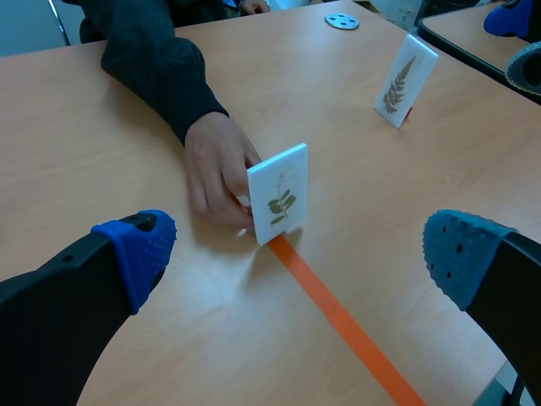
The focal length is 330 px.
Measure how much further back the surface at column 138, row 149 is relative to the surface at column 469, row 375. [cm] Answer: 11.0 cm.
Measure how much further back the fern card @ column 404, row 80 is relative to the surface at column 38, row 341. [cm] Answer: 37.3 cm.
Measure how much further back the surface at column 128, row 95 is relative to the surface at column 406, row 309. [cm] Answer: 13.6 cm.
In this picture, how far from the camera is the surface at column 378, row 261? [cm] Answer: 33.4 cm.
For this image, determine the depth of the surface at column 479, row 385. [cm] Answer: 27.4 cm.
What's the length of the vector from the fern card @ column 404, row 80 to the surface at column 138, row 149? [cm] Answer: 34.9 cm.
